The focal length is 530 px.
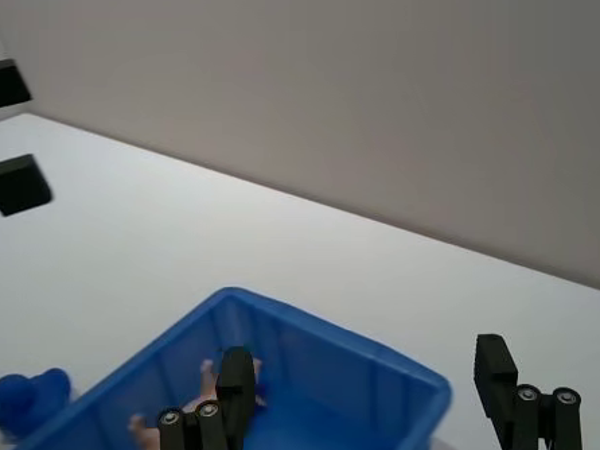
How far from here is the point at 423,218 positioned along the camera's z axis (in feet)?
1.768

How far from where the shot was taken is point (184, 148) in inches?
29.00

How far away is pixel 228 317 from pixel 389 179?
9.66 inches

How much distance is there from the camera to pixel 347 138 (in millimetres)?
554

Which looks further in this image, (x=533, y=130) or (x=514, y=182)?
(x=514, y=182)

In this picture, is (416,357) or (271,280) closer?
(416,357)

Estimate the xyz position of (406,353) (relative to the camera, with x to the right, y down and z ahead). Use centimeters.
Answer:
(8.4, 10.0, 40.8)

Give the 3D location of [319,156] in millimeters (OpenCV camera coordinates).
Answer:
(22, -76, 592)

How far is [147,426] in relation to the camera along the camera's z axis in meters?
0.343

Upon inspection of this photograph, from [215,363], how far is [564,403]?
0.920 ft

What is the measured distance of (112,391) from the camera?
31.7cm

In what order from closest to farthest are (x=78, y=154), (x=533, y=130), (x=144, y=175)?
1. (x=533, y=130)
2. (x=144, y=175)
3. (x=78, y=154)

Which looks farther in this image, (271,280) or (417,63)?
(271,280)

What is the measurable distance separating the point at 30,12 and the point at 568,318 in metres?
0.832

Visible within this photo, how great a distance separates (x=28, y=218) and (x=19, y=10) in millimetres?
384

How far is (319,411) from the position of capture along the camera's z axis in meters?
0.364

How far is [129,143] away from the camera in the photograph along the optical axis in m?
0.814

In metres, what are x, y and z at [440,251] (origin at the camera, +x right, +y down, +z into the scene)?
(0.137, 0.026, 0.507)

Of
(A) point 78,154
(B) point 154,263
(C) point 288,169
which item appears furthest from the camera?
(A) point 78,154

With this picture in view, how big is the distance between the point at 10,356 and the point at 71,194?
26.0 cm

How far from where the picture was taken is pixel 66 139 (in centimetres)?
80.8

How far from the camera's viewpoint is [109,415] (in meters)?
0.319

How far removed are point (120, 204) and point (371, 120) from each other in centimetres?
31.8
